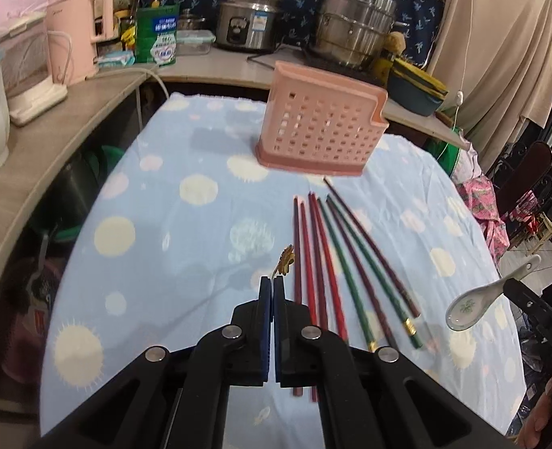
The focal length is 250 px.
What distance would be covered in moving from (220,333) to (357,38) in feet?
2.900

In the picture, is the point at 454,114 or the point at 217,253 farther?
the point at 454,114

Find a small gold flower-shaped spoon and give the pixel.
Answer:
(285, 262)

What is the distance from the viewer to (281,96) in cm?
28.2

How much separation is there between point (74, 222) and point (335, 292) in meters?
0.581

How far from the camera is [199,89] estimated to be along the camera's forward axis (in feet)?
1.853

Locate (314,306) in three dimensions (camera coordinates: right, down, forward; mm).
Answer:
(39, 84, 241)

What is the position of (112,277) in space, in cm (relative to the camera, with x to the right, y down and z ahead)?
(-16.6, 5.5, 20.9)

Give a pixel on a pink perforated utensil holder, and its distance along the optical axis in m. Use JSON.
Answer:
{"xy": [321, 124], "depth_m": 0.315}

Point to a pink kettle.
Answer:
(78, 41)

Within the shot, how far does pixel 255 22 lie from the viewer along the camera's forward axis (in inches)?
25.00

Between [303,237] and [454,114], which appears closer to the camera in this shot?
[303,237]

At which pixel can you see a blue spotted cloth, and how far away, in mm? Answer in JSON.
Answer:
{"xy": [175, 207], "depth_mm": 277}

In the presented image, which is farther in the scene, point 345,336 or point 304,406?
point 345,336

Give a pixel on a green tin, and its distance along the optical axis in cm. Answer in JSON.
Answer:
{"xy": [156, 36], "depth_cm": 45.4}

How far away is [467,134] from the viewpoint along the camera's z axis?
106.4cm

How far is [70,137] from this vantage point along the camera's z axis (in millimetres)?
261

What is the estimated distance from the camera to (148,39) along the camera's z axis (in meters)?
0.453

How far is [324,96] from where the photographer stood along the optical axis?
280 mm

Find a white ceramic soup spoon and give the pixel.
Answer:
[480, 300]

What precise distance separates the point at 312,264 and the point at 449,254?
0.253 metres

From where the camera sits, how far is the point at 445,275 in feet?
0.998

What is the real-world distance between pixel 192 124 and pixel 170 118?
0.051 m
